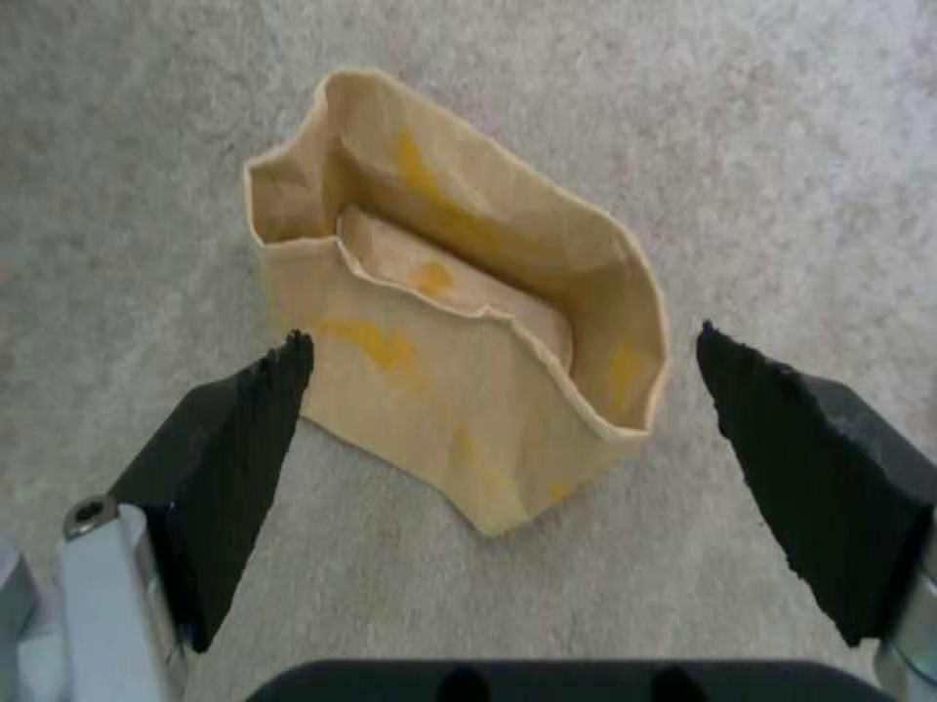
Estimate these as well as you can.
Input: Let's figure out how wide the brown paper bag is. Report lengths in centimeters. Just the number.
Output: 16.4
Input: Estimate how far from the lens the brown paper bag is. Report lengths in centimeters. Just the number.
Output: 20.7
